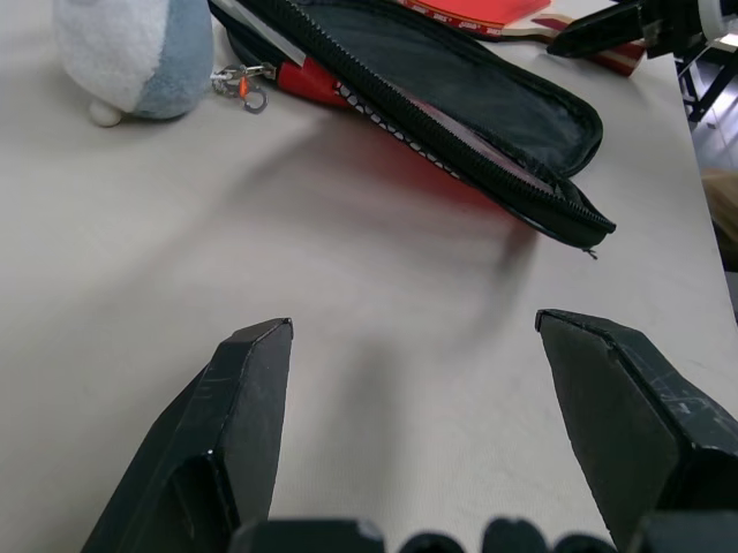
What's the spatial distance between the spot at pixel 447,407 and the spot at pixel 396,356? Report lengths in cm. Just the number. 2.3
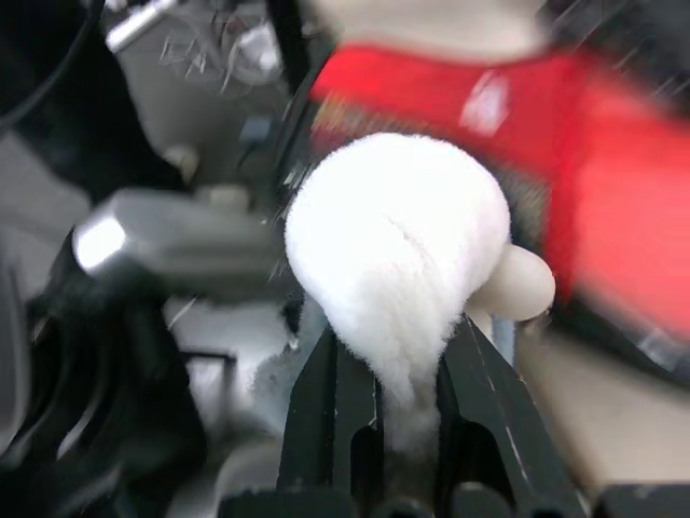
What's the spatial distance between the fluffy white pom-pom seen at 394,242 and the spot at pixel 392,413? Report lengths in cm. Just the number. 2.8
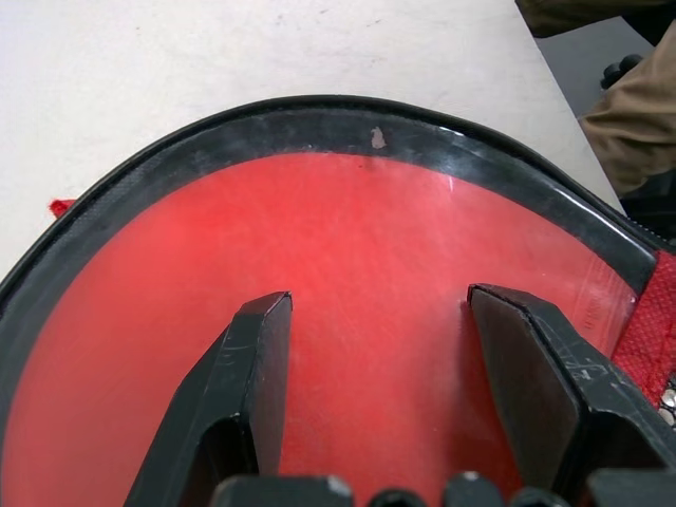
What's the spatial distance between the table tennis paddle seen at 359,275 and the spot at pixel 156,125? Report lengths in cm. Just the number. 11.5
